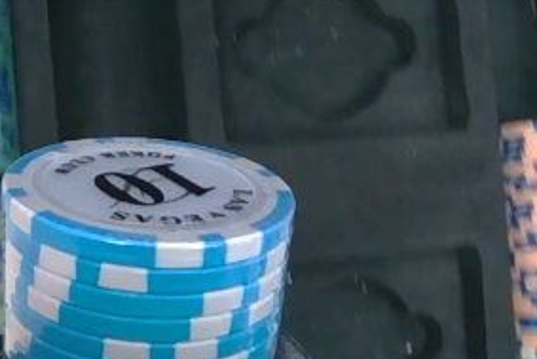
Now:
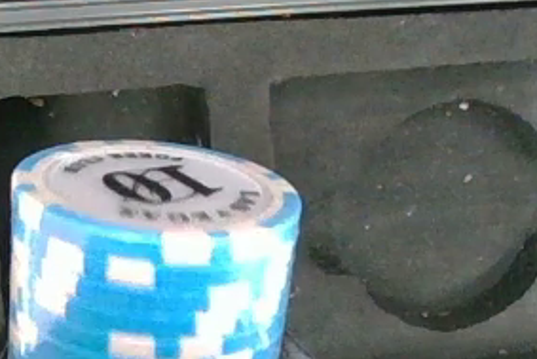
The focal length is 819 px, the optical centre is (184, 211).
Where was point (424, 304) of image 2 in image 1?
[313, 110]
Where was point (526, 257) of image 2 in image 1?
[375, 81]
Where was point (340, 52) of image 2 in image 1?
out of view
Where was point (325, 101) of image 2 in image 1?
out of view
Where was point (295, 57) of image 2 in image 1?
out of view
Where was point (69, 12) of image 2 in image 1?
out of view
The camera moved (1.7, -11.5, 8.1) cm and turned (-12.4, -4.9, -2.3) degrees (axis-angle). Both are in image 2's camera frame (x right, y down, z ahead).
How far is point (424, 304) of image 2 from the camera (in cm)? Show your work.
In image 1: (313, 110)
Lens distortion: small
With the camera's turn undone = (313, 110) rotated by (12.4, 4.9, 2.3) degrees = (403, -74)
Shift in y = -74 - 304 = -378 px
Pixels from centre = -74 - 211 = -285 px
Depth = (focal length × move down - pixels from centre × move ahead) / shift = (819 × (-11.5) - (-285) × 8.1) / (-378) = (-9418.5 - (-2308.5)) / (-378) = -7110 / (-378) = 18.8 cm
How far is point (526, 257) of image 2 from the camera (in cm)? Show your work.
In image 1: (375, 81)
Lens distortion: small
With the camera's turn undone = (375, 81) rotated by (12.4, 4.9, 2.3) degrees = (474, -106)
Shift in y = -106 - 257 = -363 px
Pixels from centre = -106 - 211 = -317 px
Depth = (focal length × move down - pixels from centre × move ahead) / shift = (819 × (-11.5) - (-317) × 8.1) / (-363) = (-9418.5 - (-2567.7)) / (-363) = -6850.8 / (-363) = 18.9 cm
